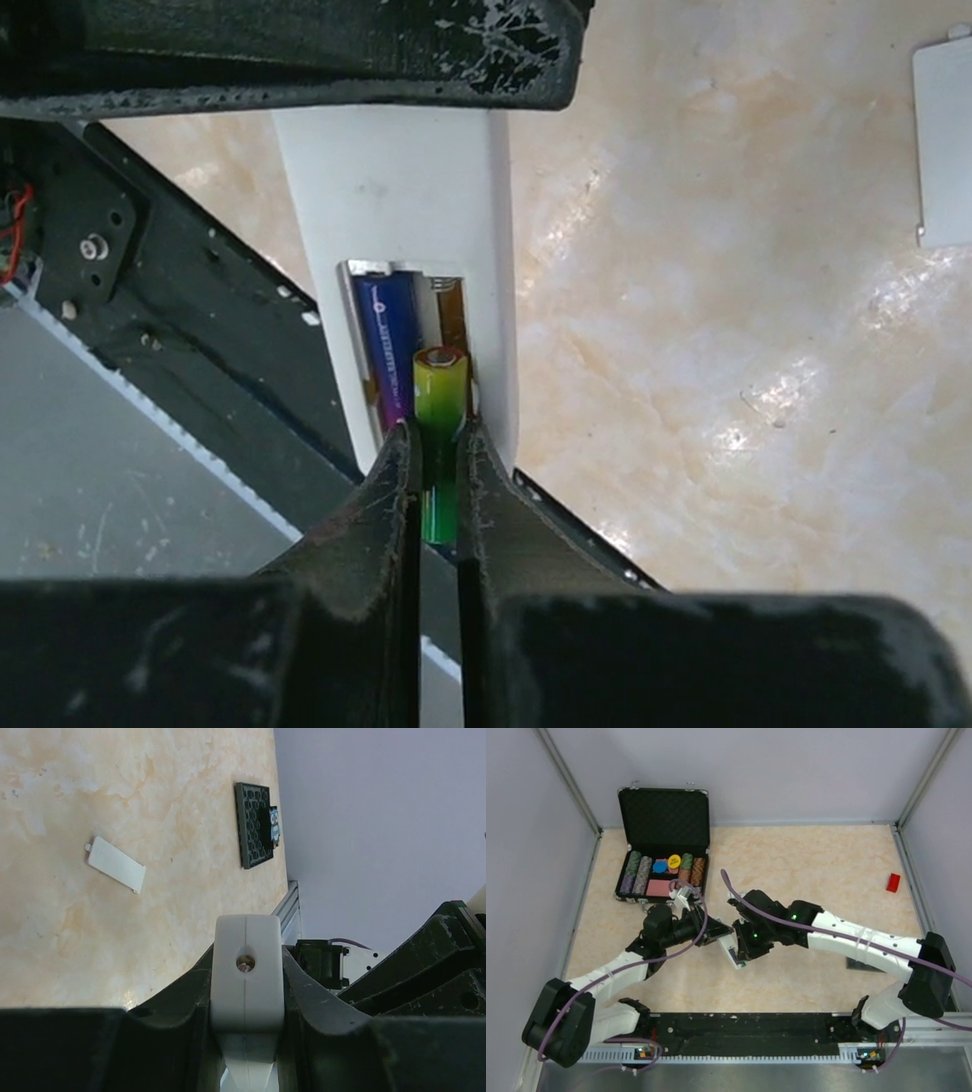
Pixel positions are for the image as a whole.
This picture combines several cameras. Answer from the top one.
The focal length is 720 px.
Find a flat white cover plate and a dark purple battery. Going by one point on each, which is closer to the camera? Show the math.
Flat white cover plate: at (966, 134), depth ≈ 21.3 cm
Dark purple battery: at (384, 360), depth ≈ 14.0 cm
Compare the depths: 14.0 < 21.3
Closer to the camera: dark purple battery
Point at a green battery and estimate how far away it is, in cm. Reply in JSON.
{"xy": [439, 399], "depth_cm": 13.5}
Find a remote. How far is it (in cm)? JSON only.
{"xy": [400, 215], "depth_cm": 11.8}
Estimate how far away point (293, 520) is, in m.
0.379
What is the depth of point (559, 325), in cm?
28.9
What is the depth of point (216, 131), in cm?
31.7
